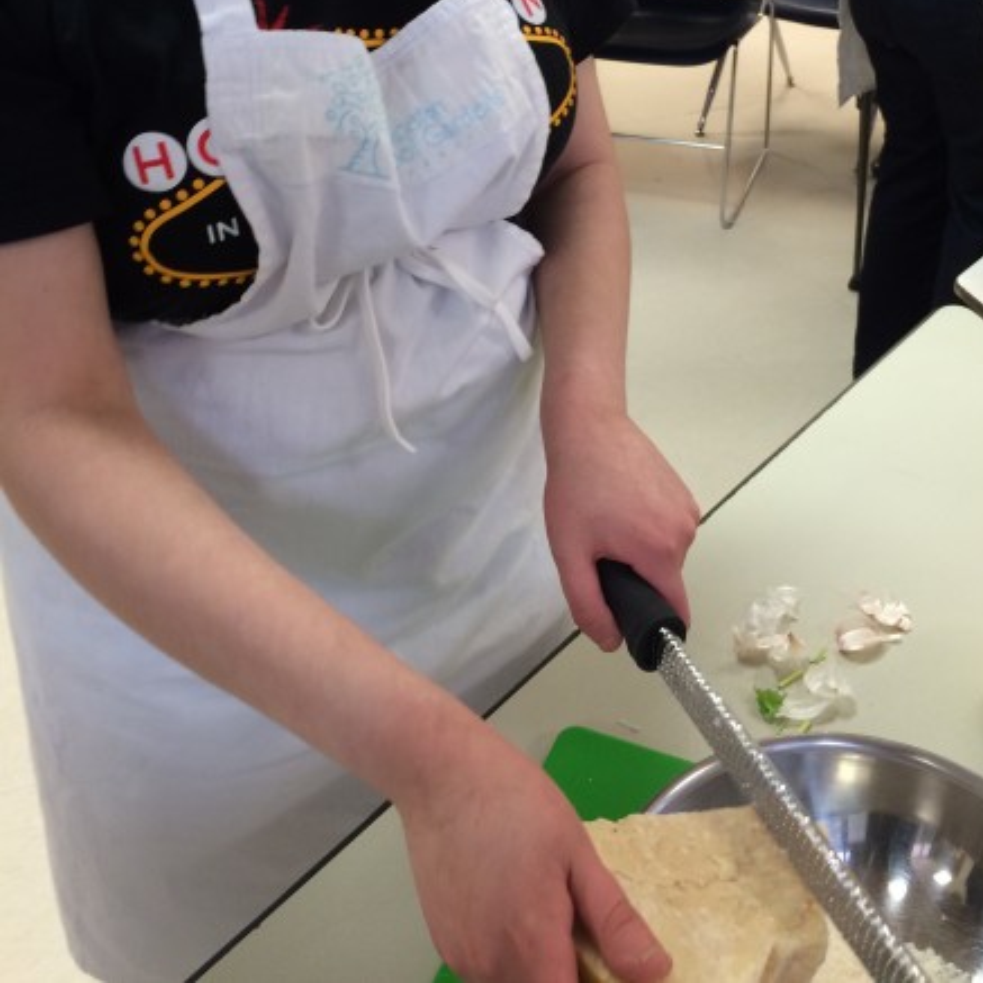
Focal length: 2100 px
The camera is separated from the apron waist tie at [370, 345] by one hundred fifty-two centimetres.
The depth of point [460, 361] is one hundred fifty-eight centimetres.
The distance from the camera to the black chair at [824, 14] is three hundred fifty-eight centimetres.
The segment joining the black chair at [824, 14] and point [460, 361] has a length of two hundred twelve centimetres.
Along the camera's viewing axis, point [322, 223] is one hundred forty-seven centimetres out.
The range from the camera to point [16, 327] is one hundred thirty-six centimetres.
